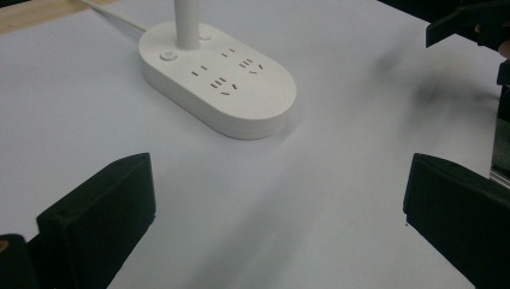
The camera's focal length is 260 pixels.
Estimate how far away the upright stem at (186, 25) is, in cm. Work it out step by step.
Real size ≈ 2.2 cm
Opposite edges: (176, 25), (199, 25)
Apparent size = 199 − 176 = 23 px
Depth = focal length × real size ÷ apparent size = 260 × 2.2 ÷ 23 = 24.9 cm
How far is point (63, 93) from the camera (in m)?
0.249
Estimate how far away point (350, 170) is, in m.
0.250
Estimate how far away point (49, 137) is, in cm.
21.9
